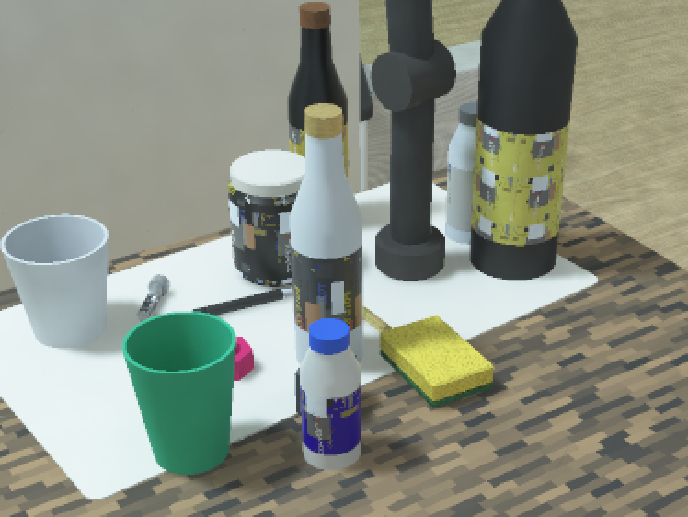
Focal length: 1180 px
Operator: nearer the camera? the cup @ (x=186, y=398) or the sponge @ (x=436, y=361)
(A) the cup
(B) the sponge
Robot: A
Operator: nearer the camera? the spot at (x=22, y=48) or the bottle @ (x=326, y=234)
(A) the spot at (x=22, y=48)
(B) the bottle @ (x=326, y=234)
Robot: B
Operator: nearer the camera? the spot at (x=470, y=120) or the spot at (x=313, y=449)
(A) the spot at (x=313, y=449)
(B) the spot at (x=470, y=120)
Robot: A
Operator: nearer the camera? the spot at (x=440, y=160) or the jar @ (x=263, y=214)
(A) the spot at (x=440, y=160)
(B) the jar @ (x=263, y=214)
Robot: B
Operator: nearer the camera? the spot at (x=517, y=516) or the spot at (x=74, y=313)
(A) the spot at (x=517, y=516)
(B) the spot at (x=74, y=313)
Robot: A
